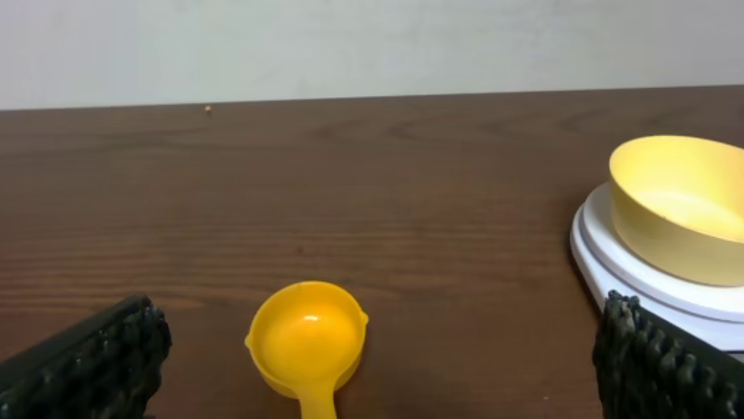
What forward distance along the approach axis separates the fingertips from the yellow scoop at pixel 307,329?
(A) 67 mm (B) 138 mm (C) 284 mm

(B) 138 mm

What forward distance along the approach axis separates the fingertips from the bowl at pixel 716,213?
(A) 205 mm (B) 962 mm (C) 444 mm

(A) 205 mm

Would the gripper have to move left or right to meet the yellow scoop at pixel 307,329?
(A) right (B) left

(B) left

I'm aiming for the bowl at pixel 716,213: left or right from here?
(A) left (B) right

(B) right

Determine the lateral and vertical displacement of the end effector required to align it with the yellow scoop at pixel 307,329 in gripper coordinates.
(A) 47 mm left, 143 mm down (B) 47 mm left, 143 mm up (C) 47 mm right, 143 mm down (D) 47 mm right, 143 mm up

(A) 47 mm left, 143 mm down

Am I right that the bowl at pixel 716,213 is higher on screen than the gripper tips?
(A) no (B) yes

(B) yes

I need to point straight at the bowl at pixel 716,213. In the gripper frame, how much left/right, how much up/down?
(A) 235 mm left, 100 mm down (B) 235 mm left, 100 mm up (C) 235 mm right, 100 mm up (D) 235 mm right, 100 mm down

(D) 235 mm right, 100 mm down

